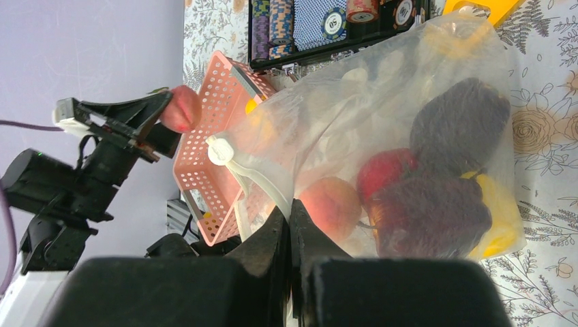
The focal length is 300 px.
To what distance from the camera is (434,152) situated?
0.216 meters

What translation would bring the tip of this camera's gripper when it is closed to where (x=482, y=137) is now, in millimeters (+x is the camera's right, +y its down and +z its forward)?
(157, -43, 91)

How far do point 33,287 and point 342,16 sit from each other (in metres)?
0.551

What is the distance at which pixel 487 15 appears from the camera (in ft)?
0.944

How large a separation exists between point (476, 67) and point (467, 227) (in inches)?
5.77

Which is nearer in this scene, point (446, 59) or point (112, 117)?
point (446, 59)

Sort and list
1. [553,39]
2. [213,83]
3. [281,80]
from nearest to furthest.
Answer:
[553,39] < [281,80] < [213,83]

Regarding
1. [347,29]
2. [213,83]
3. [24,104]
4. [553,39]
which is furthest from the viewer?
[24,104]

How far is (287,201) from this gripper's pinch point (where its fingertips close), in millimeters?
17

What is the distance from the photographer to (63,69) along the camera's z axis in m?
0.660

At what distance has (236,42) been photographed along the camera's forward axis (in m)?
0.593

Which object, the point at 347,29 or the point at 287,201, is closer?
the point at 287,201

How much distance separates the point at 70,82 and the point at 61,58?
0.167 feet

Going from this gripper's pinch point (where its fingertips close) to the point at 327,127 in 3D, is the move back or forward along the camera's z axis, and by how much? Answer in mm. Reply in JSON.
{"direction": "forward", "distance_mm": 26}

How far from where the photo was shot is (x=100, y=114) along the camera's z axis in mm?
396

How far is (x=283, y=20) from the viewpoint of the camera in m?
0.442

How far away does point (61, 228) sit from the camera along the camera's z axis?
38.8cm

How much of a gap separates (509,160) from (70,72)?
845 mm

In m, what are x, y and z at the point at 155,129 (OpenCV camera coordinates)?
(-0.220, -0.060, 0.473)

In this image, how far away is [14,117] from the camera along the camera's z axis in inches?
24.33

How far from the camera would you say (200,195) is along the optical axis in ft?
2.209

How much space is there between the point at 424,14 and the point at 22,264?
0.584m

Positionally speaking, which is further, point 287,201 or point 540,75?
point 540,75

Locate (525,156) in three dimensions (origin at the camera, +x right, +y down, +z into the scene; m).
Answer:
(0.222, -0.010, 0.277)

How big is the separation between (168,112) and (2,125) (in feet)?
1.528

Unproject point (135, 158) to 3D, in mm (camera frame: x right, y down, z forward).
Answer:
(-227, -13, 426)

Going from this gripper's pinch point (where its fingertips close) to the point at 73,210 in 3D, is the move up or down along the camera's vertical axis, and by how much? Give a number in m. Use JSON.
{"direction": "down", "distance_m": 0.040}
